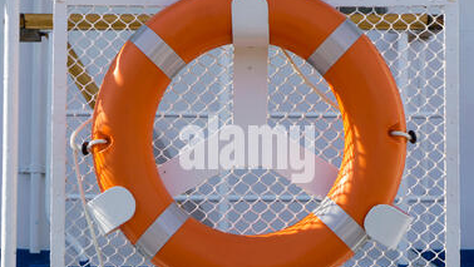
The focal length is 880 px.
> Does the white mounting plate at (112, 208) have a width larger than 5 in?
No.
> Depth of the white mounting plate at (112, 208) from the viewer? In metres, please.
2.063 m.
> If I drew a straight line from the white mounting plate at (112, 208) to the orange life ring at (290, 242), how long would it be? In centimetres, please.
42.8 cm.
